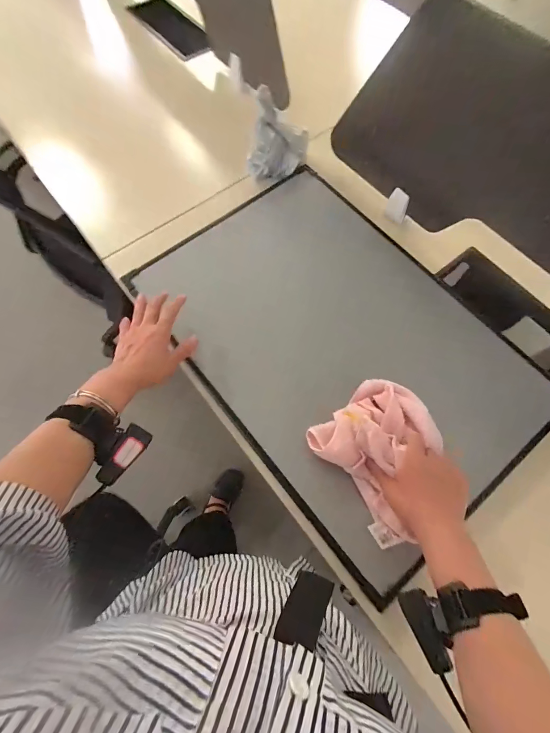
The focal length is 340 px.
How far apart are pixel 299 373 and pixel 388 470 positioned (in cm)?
29.0

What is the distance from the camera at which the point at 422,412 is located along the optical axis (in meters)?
0.493

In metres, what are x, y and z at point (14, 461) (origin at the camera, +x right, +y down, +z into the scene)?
(-0.244, 0.089, 0.323)

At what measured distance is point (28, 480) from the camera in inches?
12.88

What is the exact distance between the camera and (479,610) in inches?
12.57

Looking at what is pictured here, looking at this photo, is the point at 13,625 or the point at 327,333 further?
the point at 327,333

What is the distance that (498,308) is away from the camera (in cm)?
78.4

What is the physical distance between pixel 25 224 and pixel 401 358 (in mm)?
1061

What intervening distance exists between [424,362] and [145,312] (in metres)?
0.485

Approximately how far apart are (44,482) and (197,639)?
0.232 meters

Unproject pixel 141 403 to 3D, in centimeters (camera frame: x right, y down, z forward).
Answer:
(-46.1, 12.9, 119.2)

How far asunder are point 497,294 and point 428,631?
0.706 metres

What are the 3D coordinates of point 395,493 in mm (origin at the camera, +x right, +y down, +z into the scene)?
(150, 158, 428)

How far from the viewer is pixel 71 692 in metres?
0.152

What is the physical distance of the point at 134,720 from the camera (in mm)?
155

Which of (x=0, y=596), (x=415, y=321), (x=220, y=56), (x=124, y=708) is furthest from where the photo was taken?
(x=220, y=56)

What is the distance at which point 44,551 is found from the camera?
0.291 m

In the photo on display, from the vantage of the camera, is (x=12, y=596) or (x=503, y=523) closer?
(x=12, y=596)

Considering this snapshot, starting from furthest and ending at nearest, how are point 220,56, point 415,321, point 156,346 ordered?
point 220,56
point 415,321
point 156,346

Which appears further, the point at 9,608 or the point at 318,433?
the point at 318,433

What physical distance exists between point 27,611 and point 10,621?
12 mm

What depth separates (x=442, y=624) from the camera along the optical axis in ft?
1.133

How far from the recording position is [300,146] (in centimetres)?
66.3
